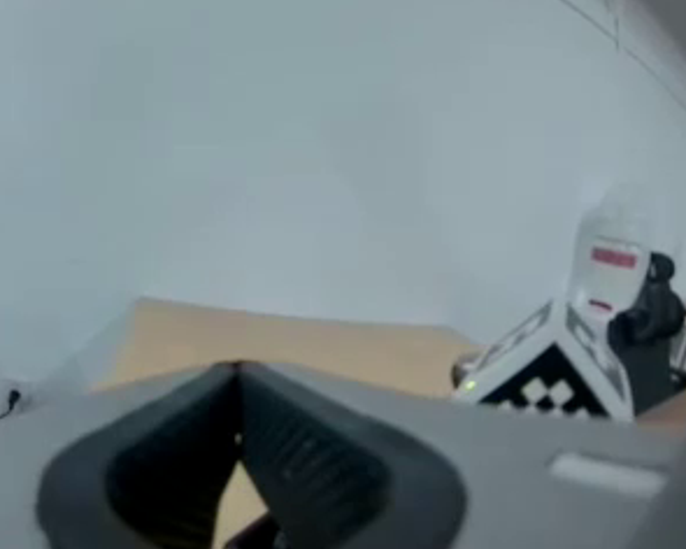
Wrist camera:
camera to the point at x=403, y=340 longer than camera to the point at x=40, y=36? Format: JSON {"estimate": true}
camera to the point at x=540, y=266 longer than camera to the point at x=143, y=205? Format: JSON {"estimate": true}
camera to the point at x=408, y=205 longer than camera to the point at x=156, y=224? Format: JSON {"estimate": true}
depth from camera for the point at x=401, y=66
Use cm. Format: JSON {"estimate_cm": 96.1}
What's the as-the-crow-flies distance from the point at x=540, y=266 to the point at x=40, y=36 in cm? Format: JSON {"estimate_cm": 186.2}
